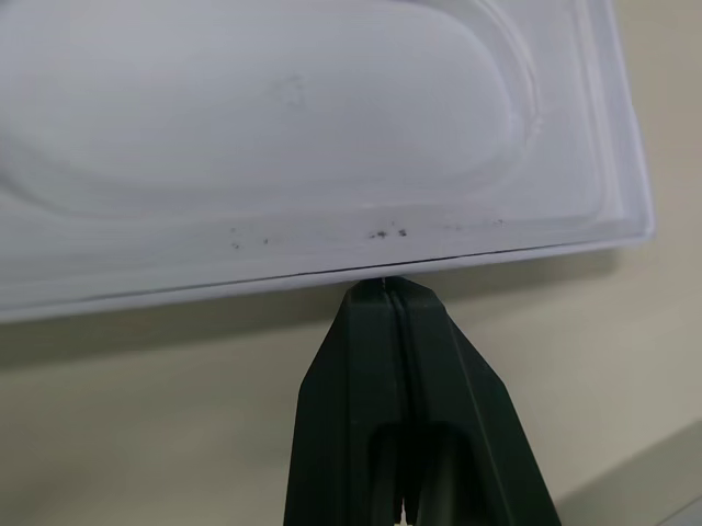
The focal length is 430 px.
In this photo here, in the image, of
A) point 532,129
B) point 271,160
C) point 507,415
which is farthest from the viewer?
point 532,129

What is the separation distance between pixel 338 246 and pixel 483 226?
0.132 feet

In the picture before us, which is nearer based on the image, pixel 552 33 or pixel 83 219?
pixel 83 219

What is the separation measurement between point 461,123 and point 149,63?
0.077m

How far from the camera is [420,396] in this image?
0.061m

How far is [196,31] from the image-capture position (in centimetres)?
9.4

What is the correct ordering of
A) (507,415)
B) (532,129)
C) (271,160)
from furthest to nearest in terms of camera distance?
1. (532,129)
2. (271,160)
3. (507,415)

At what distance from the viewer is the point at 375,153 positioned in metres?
0.103

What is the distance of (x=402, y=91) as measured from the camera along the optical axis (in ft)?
0.361

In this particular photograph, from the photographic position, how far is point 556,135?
127mm

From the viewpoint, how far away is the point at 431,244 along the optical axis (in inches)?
3.86

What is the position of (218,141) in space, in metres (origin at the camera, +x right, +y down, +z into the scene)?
(-0.027, -0.026, 0.091)

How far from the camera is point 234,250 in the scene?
0.083 m

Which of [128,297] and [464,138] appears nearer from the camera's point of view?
[128,297]

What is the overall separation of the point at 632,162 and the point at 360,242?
9.9 cm

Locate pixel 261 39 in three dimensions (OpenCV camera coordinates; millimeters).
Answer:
(-19, -51, 98)

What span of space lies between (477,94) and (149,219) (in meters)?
0.091

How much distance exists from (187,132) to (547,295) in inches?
3.94

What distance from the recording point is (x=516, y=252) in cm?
11.0

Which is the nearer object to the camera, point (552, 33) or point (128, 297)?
point (128, 297)

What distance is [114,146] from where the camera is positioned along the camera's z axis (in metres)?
0.085

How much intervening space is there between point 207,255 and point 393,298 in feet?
0.117

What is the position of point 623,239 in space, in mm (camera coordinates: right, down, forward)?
(83, -7, 128)
